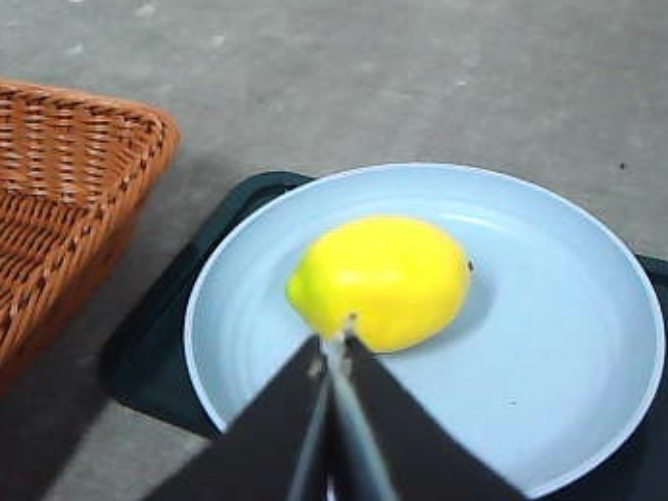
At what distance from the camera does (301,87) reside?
21.88 inches

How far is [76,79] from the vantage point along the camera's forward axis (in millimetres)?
584

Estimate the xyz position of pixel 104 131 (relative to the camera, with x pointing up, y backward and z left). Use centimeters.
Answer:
(6.1, -44.5, 11.8)

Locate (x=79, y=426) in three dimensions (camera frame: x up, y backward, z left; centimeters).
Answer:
(-7.4, -37.3, 10.7)

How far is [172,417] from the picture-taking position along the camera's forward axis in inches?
14.56

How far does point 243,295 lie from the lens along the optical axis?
15.69 inches

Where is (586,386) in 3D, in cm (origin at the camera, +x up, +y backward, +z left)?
(-5.4, -35.5, -10.1)

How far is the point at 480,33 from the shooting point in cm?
58.8

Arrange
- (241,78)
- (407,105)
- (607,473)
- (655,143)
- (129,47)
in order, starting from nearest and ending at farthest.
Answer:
(607,473) < (655,143) < (407,105) < (241,78) < (129,47)

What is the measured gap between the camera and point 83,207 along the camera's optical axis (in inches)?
18.38

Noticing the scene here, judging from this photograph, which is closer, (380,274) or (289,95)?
(380,274)

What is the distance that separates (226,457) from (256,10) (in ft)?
1.915

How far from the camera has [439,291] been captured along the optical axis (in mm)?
351

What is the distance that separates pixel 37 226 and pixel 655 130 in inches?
13.65

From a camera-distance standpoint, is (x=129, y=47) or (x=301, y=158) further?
(x=129, y=47)

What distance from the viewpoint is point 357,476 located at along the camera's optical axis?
4.07 inches

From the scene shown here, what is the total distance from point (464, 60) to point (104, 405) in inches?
12.75

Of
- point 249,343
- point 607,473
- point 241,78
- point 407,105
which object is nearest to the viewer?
point 607,473

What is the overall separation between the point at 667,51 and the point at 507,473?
0.341 m

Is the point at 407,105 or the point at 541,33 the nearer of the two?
the point at 407,105

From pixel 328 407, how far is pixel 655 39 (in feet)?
1.724

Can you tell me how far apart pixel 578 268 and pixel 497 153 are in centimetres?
11.7

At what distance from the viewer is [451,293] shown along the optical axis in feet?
1.162
